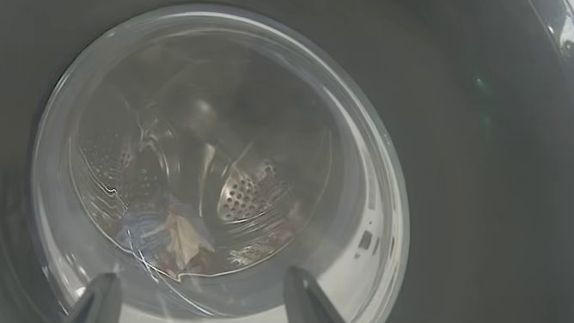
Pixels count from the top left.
(1) Give me the range from the camera to point (21,130).
Solution: Around 0.327m.
(2) Which is farther away in this picture, point (562,202) or point (22,220)?
Solution: I think point (22,220).
(3) Let me know how far beyond point (534,67) point (32,87) sits along the viewing direction.
Solution: About 0.091m further away.
